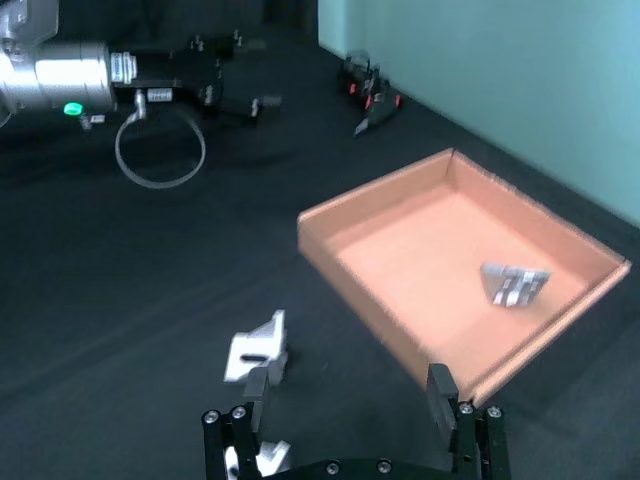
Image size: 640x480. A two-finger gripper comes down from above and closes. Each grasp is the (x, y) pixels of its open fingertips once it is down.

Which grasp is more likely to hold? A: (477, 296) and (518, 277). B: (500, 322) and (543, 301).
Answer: A

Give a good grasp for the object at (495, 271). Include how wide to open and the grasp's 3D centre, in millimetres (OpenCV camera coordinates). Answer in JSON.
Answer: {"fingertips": [[468, 289], [556, 294]], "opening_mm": 75, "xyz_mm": [162, 43, 329]}

